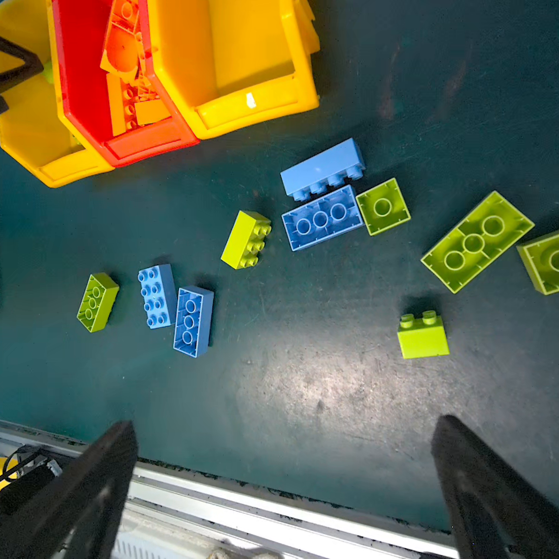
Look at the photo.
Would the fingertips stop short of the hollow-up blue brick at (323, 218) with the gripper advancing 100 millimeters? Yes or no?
yes
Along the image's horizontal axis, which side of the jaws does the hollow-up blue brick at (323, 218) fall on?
right
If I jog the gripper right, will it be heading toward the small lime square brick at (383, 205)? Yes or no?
yes
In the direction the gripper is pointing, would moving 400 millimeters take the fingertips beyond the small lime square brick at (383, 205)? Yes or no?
yes
